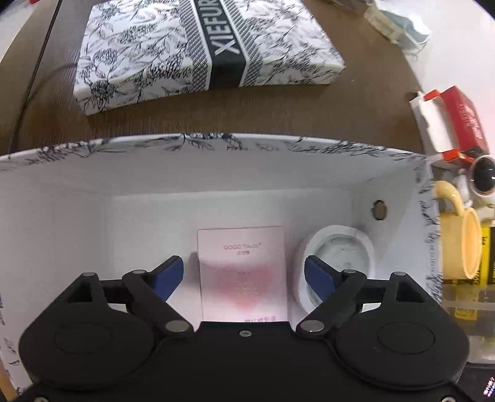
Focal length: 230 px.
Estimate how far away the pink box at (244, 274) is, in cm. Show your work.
Physical size ≈ 6.7 cm
Edge pixels: (200, 276), (286, 273)
Size in the image = √((286 − 200)² + (276 − 273)²) = 86 px
Depth = focal length × physical size ÷ size in the image = 230 × 6.7 ÷ 86 = 17.9 cm
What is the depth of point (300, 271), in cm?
16.5
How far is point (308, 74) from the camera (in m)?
0.215
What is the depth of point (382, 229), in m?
0.173
